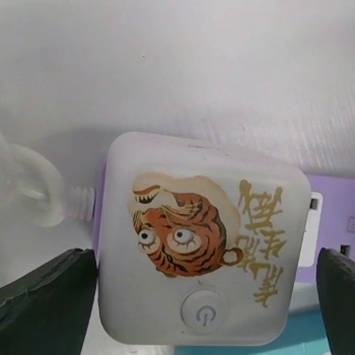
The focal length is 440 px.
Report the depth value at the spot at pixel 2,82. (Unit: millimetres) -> 197 mm.
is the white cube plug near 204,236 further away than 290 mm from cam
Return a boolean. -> False
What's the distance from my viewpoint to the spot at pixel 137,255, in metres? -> 0.12 m.
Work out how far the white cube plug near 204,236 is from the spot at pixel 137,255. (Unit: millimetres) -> 20 mm.
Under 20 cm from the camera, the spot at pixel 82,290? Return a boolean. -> True
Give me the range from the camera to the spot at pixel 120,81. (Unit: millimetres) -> 206 mm.
